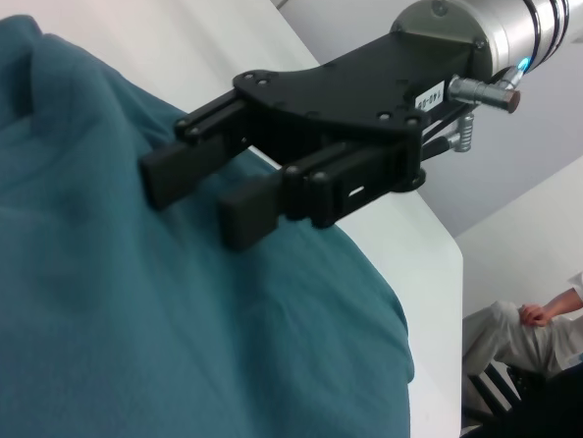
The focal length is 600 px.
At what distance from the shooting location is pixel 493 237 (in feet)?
7.755

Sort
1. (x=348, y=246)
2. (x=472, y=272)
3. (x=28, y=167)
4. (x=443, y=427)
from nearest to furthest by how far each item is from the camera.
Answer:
1. (x=28, y=167)
2. (x=348, y=246)
3. (x=443, y=427)
4. (x=472, y=272)

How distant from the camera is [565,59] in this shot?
0.698m

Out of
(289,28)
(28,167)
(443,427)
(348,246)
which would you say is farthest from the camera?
(289,28)

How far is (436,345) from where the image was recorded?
1.568 feet

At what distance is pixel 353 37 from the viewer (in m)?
0.760

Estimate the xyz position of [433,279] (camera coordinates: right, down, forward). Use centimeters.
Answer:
(13.6, 5.8, 57.6)

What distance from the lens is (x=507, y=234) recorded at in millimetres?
2347

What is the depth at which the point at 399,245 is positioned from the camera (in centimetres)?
55.9

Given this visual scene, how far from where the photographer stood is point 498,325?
199.9cm

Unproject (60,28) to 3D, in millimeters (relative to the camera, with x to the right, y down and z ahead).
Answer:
(-122, -100, 318)

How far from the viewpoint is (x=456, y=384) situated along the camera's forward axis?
1.514 feet

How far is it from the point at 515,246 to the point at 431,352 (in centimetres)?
204.5

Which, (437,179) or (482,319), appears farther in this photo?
(482,319)

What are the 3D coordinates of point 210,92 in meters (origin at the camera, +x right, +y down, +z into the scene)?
(-0.057, -0.089, 0.424)

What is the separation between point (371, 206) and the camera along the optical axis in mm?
563

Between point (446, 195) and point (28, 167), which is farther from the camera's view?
point (446, 195)

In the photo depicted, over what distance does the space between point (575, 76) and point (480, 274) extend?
1.828 metres

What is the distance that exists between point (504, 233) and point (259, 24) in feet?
6.349

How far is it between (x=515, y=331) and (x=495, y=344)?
8.1 cm

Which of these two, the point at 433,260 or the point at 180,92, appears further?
the point at 433,260

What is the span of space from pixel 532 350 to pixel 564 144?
1.439 meters

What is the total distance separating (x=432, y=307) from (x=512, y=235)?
1.962 m
